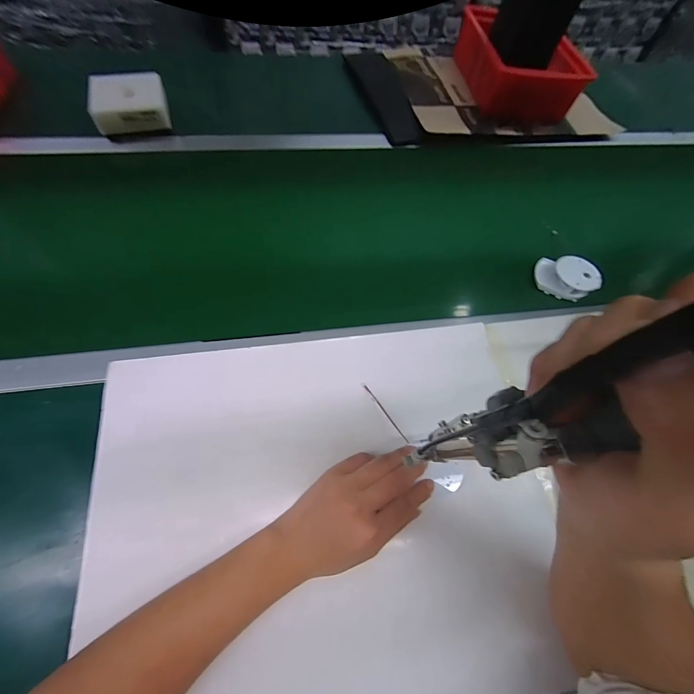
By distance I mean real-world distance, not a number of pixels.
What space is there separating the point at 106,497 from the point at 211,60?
7.064 ft

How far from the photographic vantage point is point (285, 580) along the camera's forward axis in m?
0.279

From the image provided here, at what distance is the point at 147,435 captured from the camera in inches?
13.98

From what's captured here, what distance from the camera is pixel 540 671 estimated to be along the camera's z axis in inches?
11.37

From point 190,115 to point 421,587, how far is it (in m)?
2.344

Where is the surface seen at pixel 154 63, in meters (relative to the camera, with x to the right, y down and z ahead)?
(-0.976, -1.429, 1.587)

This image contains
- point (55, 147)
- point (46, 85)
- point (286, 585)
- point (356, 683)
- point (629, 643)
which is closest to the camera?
point (629, 643)

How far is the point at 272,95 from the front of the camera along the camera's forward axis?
5.791ft

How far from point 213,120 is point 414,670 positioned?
2356mm

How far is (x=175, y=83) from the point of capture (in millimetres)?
1680

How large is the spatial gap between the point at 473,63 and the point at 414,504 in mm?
893

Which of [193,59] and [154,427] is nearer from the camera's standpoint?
[154,427]

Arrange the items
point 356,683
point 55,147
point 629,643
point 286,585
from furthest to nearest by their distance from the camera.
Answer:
point 55,147 > point 356,683 > point 286,585 > point 629,643

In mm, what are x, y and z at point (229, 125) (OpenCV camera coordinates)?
(-682, -1278, 1822)

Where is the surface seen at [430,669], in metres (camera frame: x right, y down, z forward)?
(0.080, 0.313, 0.310)

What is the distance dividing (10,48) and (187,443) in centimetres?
212.6

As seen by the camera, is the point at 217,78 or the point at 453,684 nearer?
the point at 453,684

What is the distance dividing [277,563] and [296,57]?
2.229 metres

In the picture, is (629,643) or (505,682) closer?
(629,643)

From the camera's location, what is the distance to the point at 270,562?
28.2 cm

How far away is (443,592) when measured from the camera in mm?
332

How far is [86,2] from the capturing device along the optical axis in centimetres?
137.4

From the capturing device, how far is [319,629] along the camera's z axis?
1.051 ft
